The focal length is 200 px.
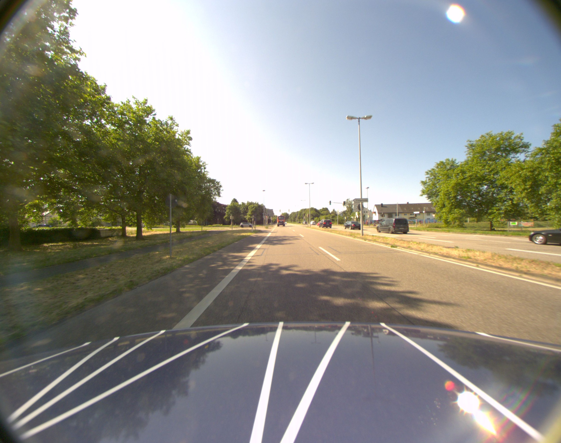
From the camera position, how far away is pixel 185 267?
25.8 ft

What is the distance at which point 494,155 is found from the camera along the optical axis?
31.7 m

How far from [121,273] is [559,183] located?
125 ft

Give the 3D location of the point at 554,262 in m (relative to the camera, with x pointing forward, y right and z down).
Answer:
(7.05, 9.78, 1.39)

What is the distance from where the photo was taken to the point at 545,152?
22.3m

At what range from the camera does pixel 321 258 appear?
870 centimetres

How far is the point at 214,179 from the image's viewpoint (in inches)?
1488

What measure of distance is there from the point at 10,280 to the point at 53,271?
1.18m

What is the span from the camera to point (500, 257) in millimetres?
7870

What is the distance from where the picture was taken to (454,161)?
35.0m

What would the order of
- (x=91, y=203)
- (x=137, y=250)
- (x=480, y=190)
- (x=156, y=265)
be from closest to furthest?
1. (x=156, y=265)
2. (x=137, y=250)
3. (x=91, y=203)
4. (x=480, y=190)

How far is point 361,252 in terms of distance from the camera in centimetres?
982

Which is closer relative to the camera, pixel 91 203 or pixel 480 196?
pixel 91 203

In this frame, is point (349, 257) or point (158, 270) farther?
point (349, 257)

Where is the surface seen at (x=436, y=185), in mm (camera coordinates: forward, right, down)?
(39336, 30972, -7716)

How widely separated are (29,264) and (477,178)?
50115 mm

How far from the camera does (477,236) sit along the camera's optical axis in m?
20.1

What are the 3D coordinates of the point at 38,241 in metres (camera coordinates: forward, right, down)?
(20.81, -25.64, 1.84)

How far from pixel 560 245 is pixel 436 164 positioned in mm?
31924

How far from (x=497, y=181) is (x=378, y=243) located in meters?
32.6

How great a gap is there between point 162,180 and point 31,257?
940 centimetres

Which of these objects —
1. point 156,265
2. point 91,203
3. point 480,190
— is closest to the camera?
point 156,265

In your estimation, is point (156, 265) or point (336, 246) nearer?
point (156, 265)
